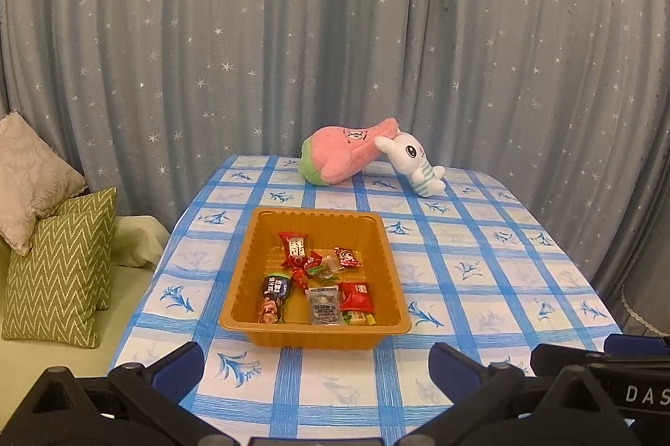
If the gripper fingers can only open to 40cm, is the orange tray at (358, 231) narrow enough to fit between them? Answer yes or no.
Yes.
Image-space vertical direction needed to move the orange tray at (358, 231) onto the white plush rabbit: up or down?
Up.
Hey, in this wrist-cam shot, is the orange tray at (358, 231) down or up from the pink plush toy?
Down.
